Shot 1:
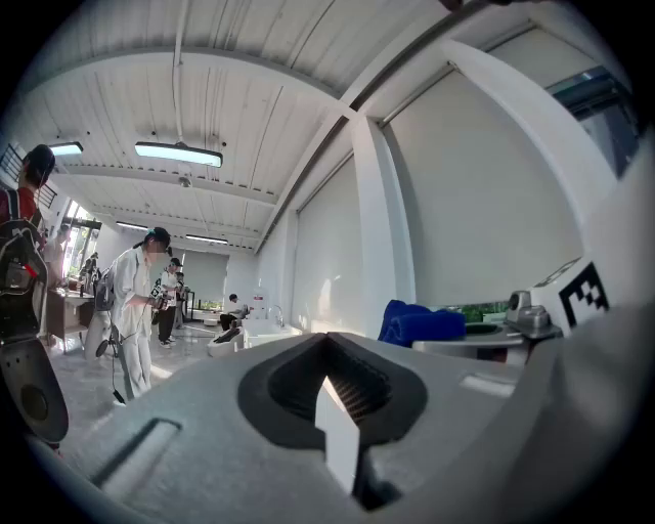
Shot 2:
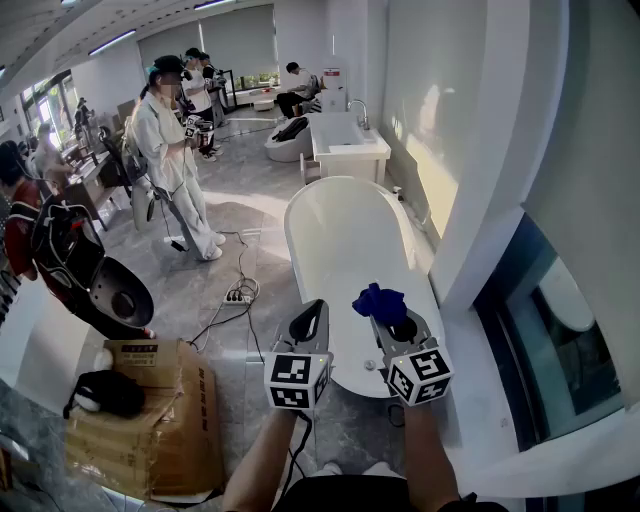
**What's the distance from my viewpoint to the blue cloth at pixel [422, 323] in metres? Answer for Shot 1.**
0.12 m

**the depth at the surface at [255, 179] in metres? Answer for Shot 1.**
2.26 m

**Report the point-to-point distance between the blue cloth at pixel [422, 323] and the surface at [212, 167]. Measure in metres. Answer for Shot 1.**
2.97 m

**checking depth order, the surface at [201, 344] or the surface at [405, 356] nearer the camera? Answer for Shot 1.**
the surface at [405, 356]

